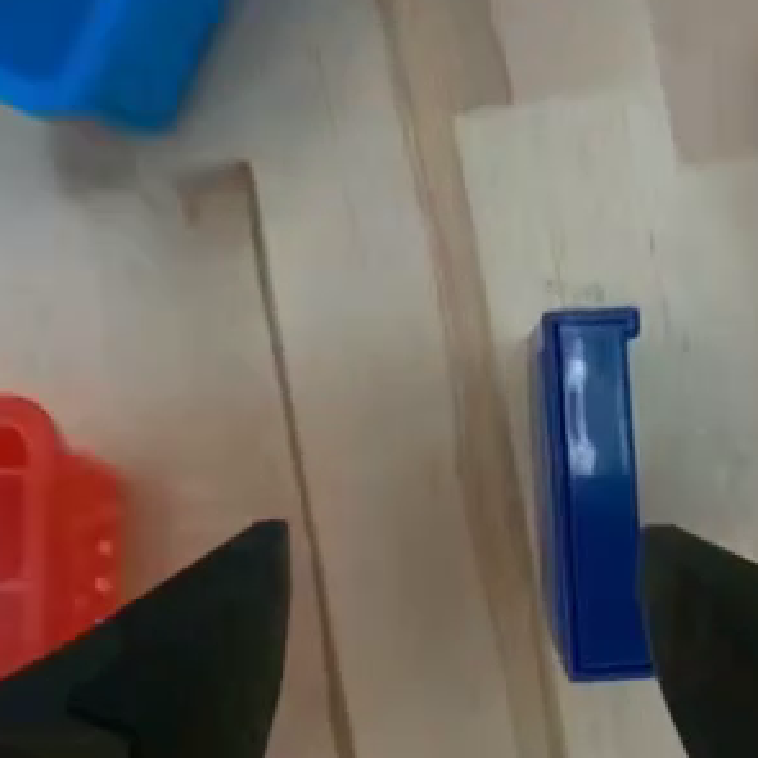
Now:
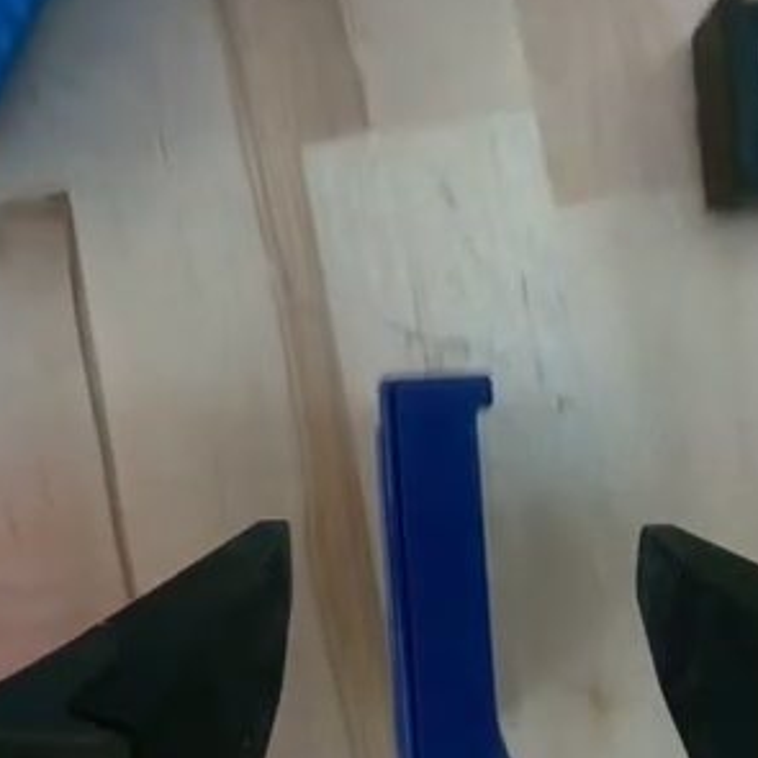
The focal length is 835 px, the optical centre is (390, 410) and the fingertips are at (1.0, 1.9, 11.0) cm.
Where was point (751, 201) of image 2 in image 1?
out of view
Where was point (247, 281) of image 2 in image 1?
[406, 238]
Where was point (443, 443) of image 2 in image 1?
[598, 369]
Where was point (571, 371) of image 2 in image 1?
[696, 314]
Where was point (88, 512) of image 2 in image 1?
[266, 439]
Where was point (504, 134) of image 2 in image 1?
[634, 105]
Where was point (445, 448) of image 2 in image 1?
[600, 374]
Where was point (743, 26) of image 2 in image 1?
out of view
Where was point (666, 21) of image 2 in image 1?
out of view
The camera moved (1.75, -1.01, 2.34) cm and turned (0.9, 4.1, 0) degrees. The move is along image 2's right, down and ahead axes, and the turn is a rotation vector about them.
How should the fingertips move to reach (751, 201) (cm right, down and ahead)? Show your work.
Same point in image 1: out of view, so can't triangulate
Depth: about 14.9 cm
Right of the camera = (x - centre x) * depth / focal length = (751 - 390) * 14.9 / 835 = 6.4 cm
Down from the camera = (y - centre y) * depth / focal length = (201 - 410) * 14.9 / 835 = -3.7 cm
Offset = (right, down, depth) - fingertips = (6.4, -3.7, 14.9) - (1.0, 1.9, 11.0) = (5.4, -5.6, 3.9) cm
Between the fingers? no
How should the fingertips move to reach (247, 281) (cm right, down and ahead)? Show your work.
Same point in image 1: (406, 238)
Lens distortion: small
Without the rotation = (406, 238) rotated by (-0.9, -4.1, 0) degrees = (346, 251)
Parallax in x = 346 - 247 = 99 px
Pixels from centre = 346 - 390 = -44 px
Depth = (focal length * move right - pixels from centre * move ahead) / parallax = (835 * 1.75 - (-44) * 2.34) / 99 = (1461.25 - (-102.96)) / 99 = 1564.21 / 99 = 15.8 cm
Right of the camera = (x - centre x) * depth / focal length = (247 - 390) * 15.8 / 835 = -2.7 cm
Down from the camera = (y - centre y) * depth / focal length = (281 - 410) * 15.8 / 835 = -2.4 cm
Offset = (right, down, depth) - fingertips = (-2.7, -2.4, 15.8) - (1.0, 1.9, 11.0) = (-3.7, -4.3, 4.8) cm
Between the fingers? no
